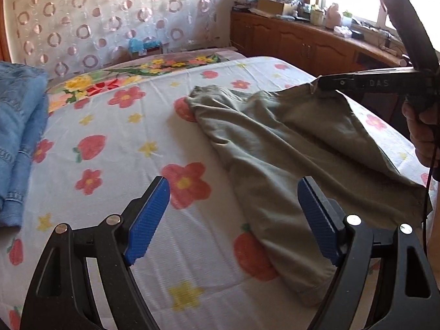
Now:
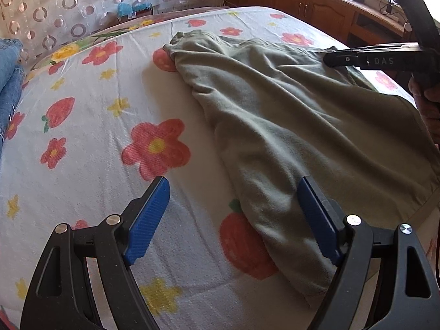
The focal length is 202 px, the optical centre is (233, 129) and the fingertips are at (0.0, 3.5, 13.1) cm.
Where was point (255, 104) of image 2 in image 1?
[261, 152]
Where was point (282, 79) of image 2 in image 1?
[283, 130]
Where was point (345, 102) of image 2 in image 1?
[335, 149]
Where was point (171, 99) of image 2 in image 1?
[194, 145]
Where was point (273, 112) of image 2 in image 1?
[276, 159]
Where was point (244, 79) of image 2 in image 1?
[252, 132]
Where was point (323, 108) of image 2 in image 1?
[317, 155]
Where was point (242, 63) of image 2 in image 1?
[250, 119]
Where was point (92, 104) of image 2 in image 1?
[123, 143]
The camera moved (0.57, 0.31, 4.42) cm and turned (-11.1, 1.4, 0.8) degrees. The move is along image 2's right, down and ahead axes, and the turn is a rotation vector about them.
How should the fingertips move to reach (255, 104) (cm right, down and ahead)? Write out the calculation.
In image 1: (261, 152)
Lens distortion: small
With the camera's turn undone = (261, 152) rotated by (11.1, -1.4, -0.8) degrees = (256, 112)
Disparity in y = 112 - 104 = 8 px, too small to triangulate
Depth by eye: about 14.4 cm
Right of the camera = (x - centre x) * depth / focal length = (255 - 233) * 14.4 / 202 = 1.6 cm
Down from the camera = (y - centre y) * depth / focal length = (104 - 129) * 14.4 / 202 = -1.8 cm
Offset = (right, down, depth) - fingertips = (1.6, -1.8, 14.4) - (0.0, 3.5, 13.1) = (1.6, -5.3, 1.3) cm
Between the fingers? no
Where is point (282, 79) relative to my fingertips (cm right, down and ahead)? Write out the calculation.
In image 1: (283, 130)
Lens distortion: too large to triangulate
Depth by eye: about 16.5 cm
Right of the camera: about 4.2 cm
Down from the camera: about -4.3 cm
Offset = (right, down, depth) - fingertips = (4.2, -4.3, 16.5) - (0.0, 3.5, 13.1) = (4.2, -7.8, 3.4) cm
Between the fingers? no
